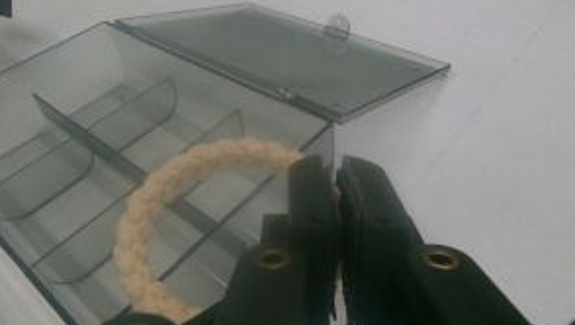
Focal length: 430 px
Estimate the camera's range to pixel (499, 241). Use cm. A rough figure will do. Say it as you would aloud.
Eighteen centimetres

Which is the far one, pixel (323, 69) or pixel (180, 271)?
Pixel (323, 69)

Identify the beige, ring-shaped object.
It is a ring made of rope.

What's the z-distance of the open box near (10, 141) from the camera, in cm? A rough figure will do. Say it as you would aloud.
Twenty-seven centimetres

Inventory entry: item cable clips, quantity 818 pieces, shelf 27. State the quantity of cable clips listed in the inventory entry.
The listed quantity is 818 pieces.

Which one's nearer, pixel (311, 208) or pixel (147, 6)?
Pixel (311, 208)

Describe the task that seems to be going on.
The gripper seems to be putting something into a divided container or taking it out.

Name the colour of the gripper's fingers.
Black

